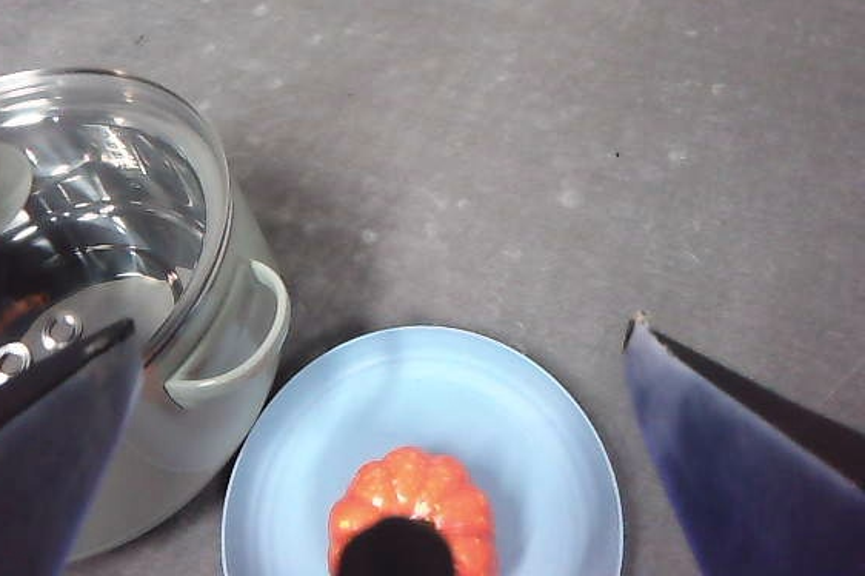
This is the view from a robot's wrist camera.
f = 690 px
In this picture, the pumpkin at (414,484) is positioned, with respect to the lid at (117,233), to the right.
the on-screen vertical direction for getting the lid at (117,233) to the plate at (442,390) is down
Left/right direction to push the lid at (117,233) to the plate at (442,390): right.
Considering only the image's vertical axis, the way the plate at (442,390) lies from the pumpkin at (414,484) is up.
